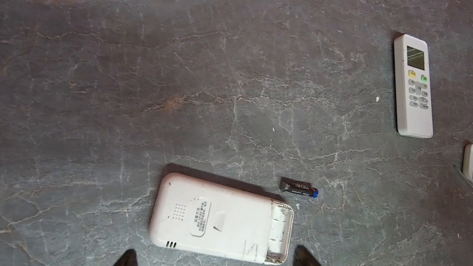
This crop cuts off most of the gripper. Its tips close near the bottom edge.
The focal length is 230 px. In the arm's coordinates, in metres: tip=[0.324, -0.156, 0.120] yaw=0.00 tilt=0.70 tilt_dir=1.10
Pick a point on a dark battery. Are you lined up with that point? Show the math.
Dark battery: pixel (296, 187)
Where the gripper would land if lowered straight down: (170, 215)
Offset right in the picture ≈ 0.128 m
Offset up in the picture ≈ 0.015 m
Picture right, in the arm's axes = (cos(yaw), sin(yaw)) = (cos(0.00), sin(0.00)) = (1.000, 0.000)
Picture up, in the arm's axes = (-sin(yaw), cos(yaw)) = (0.000, 1.000)
Move = offset right × picture right + offset up × picture up = 0.128 × (1.000, 0.000) + 0.015 × (0.000, 1.000) = (0.128, 0.015) m
Goal = tip + move = (0.324, -0.156) + (0.128, 0.015) = (0.452, -0.141) m
Distance to move = √(0.128² + 0.015²) = 0.129 m
Lined up (within 0.02 m)? 0.129 ≥ 0.02, so no
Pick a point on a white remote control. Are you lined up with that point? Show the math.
White remote control: pixel (413, 93)
Where the gripper would land if lowered straight down: (170, 215)
Offset right in the picture ≈ 0.320 m
Offset up in the picture ≈ 0.123 m
Picture right, in the arm's axes = (cos(yaw), sin(yaw)) = (cos(0.00), sin(0.00)) = (1.000, 0.000)
Picture up, in the arm's axes = (-sin(yaw), cos(yaw)) = (0.000, 1.000)
Move = offset right × picture right + offset up × picture up = 0.320 × (1.000, 0.000) + 0.123 × (0.000, 1.000) = (0.320, 0.123) m
Goal = tip + move = (0.324, -0.156) + (0.320, 0.123) = (0.644, -0.033) m
Distance to move = √(0.320² + 0.123²) = 0.343 m
Lined up (within 0.02 m)? 0.343 ≥ 0.02, so no
